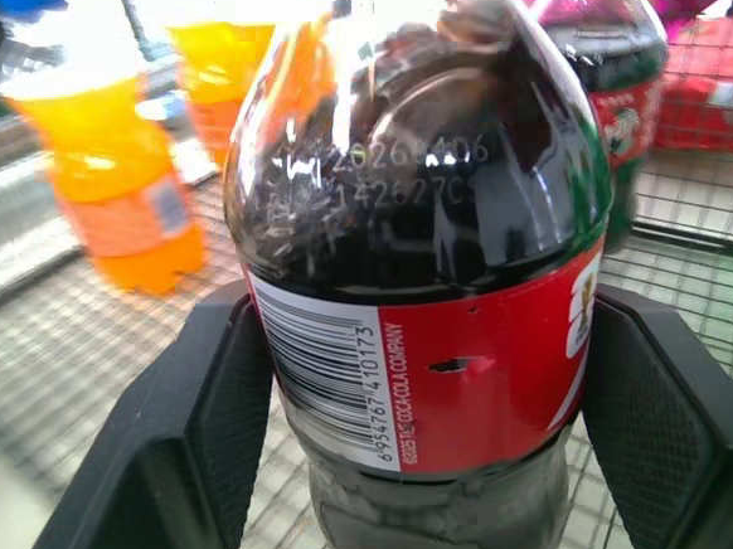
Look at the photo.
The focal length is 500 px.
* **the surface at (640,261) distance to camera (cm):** 25.0
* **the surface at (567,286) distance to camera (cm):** 6.4
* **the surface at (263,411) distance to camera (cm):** 8.2
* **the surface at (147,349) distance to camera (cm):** 25.2
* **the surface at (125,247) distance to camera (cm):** 25.5
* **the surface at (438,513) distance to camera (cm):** 7.9
